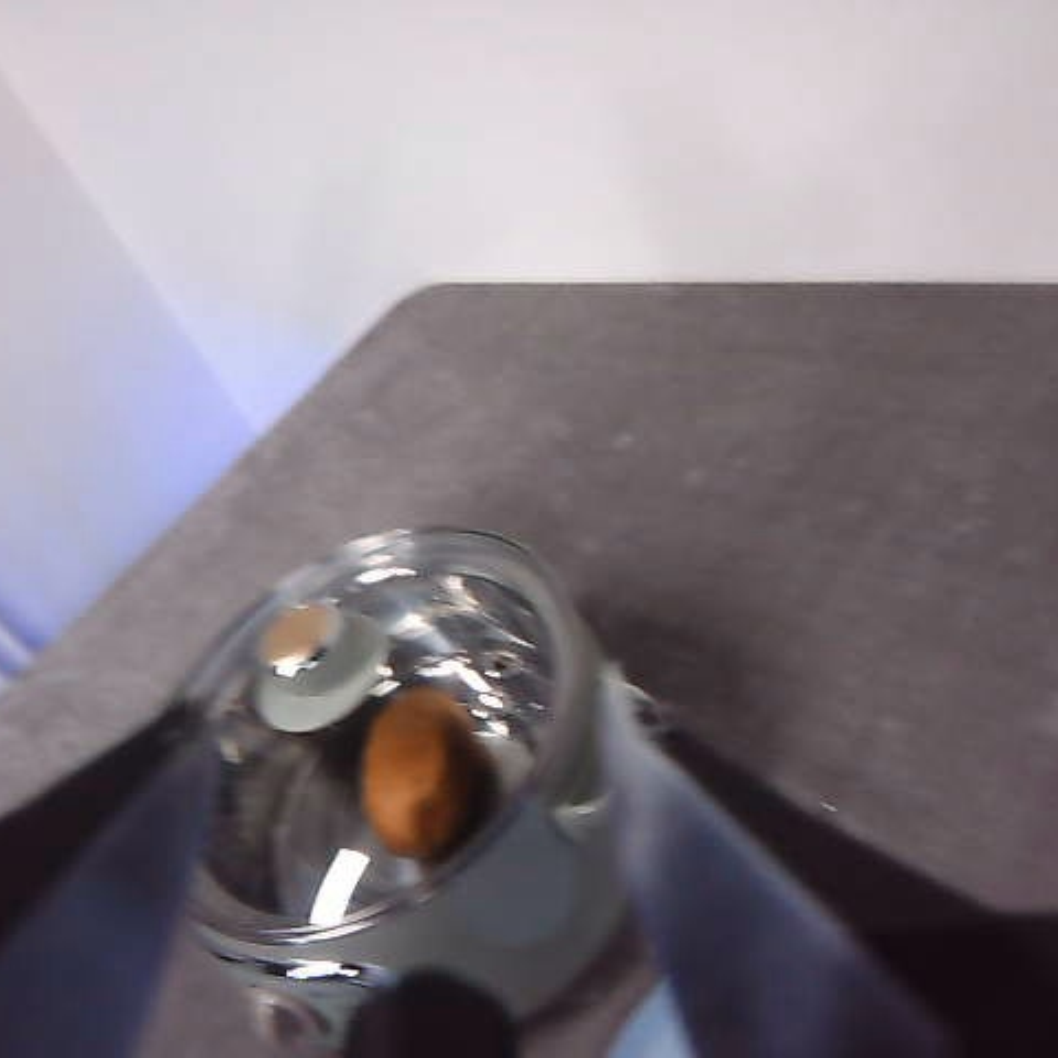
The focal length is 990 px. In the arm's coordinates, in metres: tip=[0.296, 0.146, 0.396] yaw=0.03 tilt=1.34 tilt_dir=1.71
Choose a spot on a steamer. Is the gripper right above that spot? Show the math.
Steamer: at (508, 904)
Where the gripper would land: below the picture
Error right in the picture ≈ -0.067 m
Error up in the picture ≈ 0.155 m
Picture right, in the arm's axes = (cos(yaw), sin(yaw)) = (cos(0.03), sin(0.03)) = (1.000, 0.030)
Picture up, in the arm's axes = (-sin(yaw), cos(yaw)) = (-0.030, 1.000)
Move = error right × picture right + error up × picture up = -0.067 × (1.000, 0.030) + 0.155 × (-0.030, 1.000) = (-0.072, 0.153) m
Target = tip + move = (0.296, 0.146) + (-0.072, 0.153) = (0.224, 0.299) m
Length of the move = √((-0.072)² + 0.153²) = 0.169 m
Lined up (within 0.02 m)? 0.169 ≥ 0.02, so no
